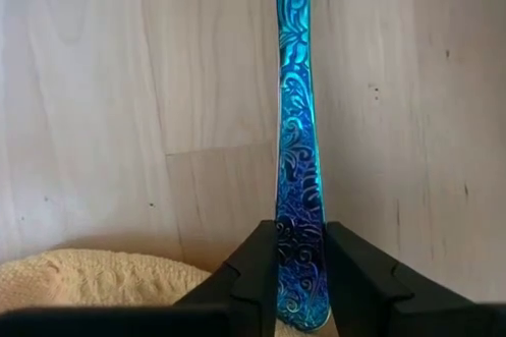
> Give the distance from the end effector fingertips to the blue patterned handle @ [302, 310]. A rough figure will do.
The blue patterned handle sits 2 centimetres from the gripper's fingertips.
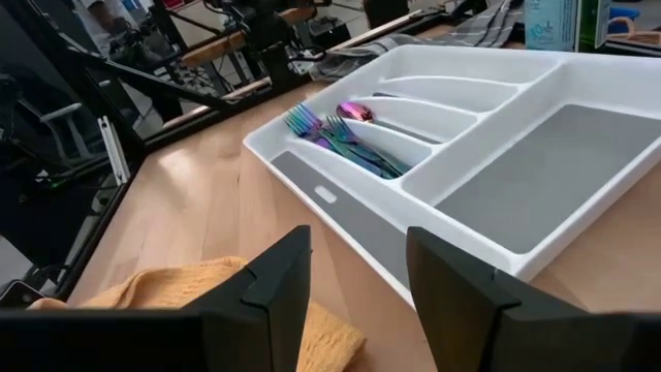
> Give the distance from the end effector fingertips to the white tray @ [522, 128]. A rough figure will do.
The white tray sits 31 centimetres from the gripper's fingertips.
